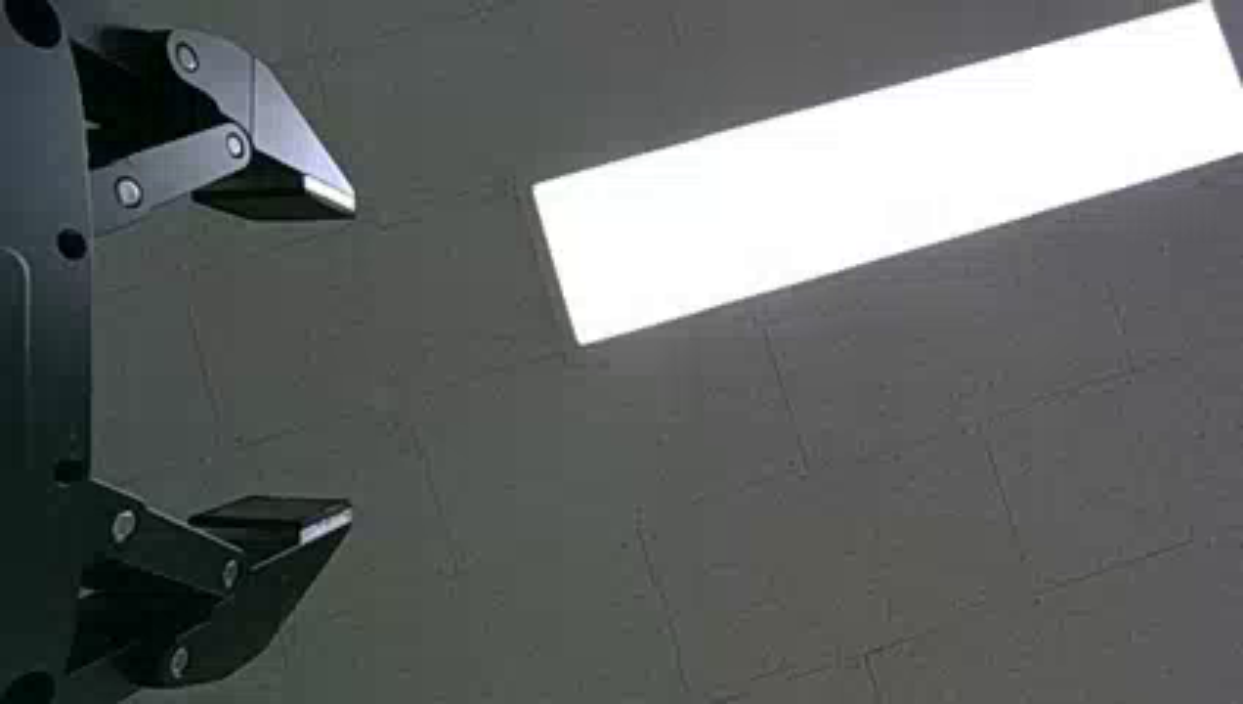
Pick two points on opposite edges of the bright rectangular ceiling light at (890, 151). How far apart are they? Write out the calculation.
Real size ≈ 28.2 cm
Edges: (873, 91), (918, 249)
Size in the image = √((918 − 873)² + (249 − 91)²) = 164 px
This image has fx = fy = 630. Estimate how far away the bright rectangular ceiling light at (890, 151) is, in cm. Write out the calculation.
Distance = focal length × real size ÷ size in the image = 630 × 28.2 ÷ 164 = 108.3 cm
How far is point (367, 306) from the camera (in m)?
1.016
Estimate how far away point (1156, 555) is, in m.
1.040
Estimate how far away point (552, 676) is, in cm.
98.7
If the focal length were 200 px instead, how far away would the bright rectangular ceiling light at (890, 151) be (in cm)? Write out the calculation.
Distance = focal length × real size ÷ size in the image = 200 × 28.2 ÷ 164 = 34.4 cm
